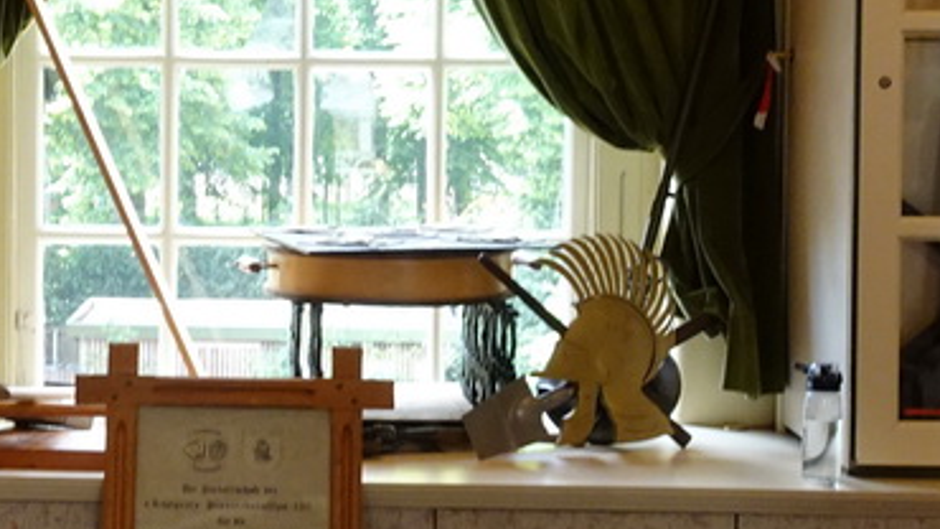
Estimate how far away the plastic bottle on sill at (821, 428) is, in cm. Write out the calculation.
Opposite edges: (824, 362), (818, 479)
Actual span ≈ 22.3 cm
Span in pixels = √((824 − 818)² + (479 − 362)²) = 117 px
Focal length ≈ 1910 px
Distance from the camera = focal length × actual span / span in pixels = 1910 × 22.3 / 117 = 364.0 cm
